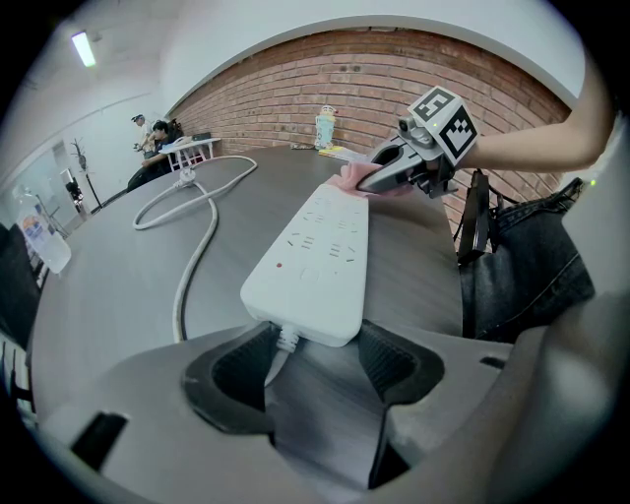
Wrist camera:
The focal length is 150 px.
Can you tell me which is farther away, pixel (235, 247) or the strip at (315, 256)? Tell me briefly. -> The more distant is pixel (235, 247).
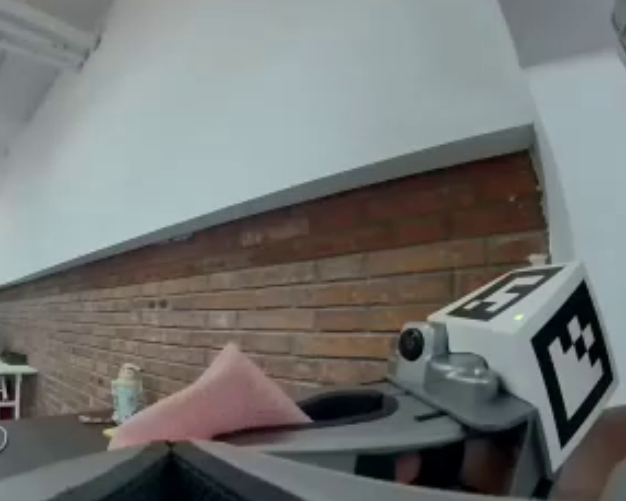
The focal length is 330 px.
Can you tell me which is farther away, the cloth at (204, 399) or pixel (128, 276)? Tell me briefly. -> The more distant is pixel (128, 276).
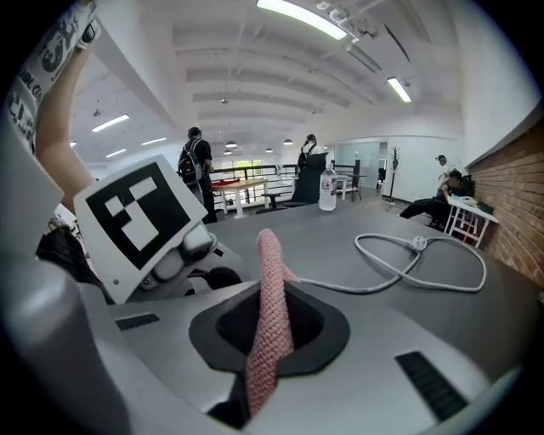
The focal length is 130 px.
Can you tell me which is farther away, pixel (285, 137) or the cloth at (270, 288)? Tell me briefly. -> The more distant is pixel (285, 137).
